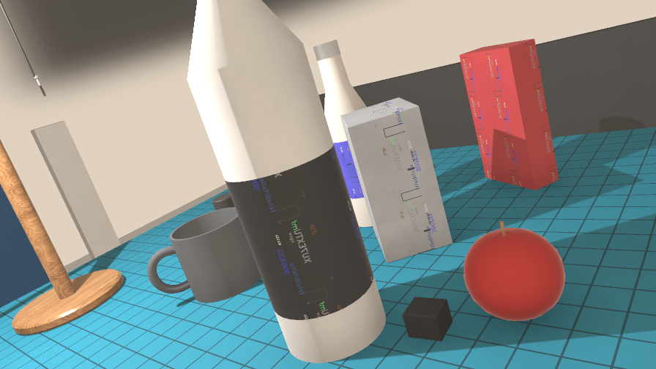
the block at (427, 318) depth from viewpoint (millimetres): 346
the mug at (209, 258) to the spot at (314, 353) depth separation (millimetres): 145
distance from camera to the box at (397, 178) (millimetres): 467
